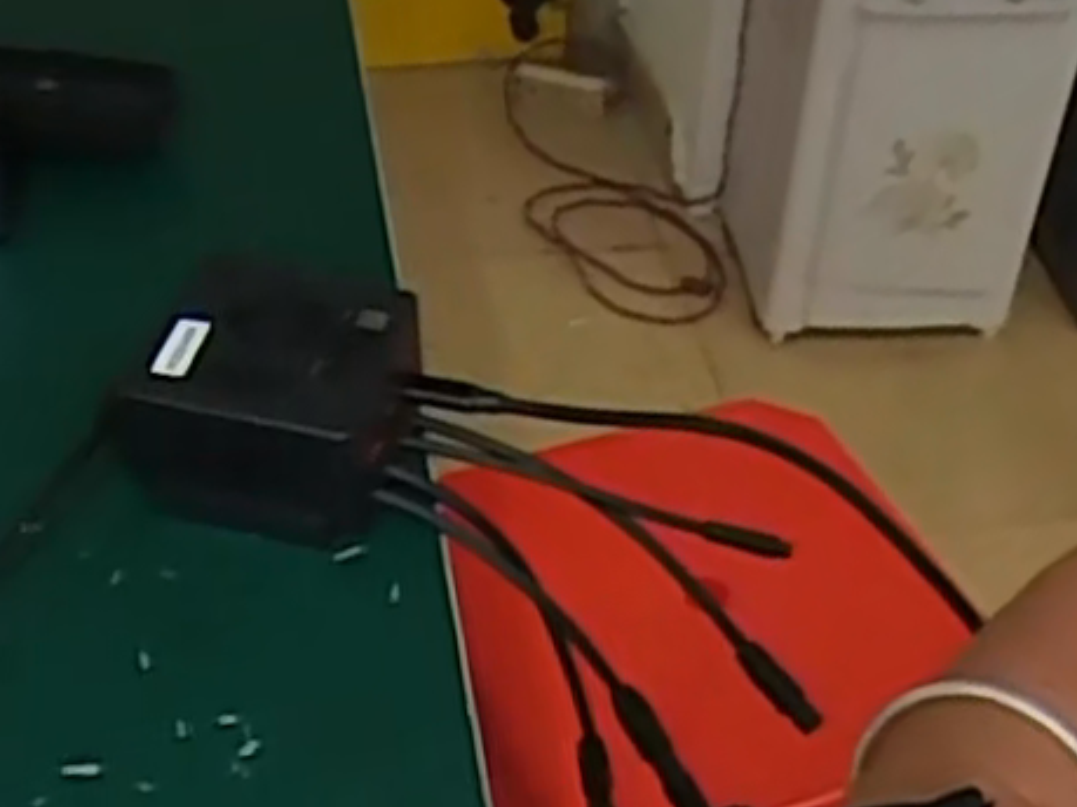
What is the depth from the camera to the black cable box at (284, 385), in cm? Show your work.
Opposite edges: (124, 379), (397, 442)
True size across the line of sight ≈ 8.9 cm
Size in the image = √((397 − 124)² + (442 − 379)²) = 280 px
Focal length ≈ 1520 px
Depth = focal length × true size / size in the image = 1520 × 8.9 / 280 = 48.3 cm
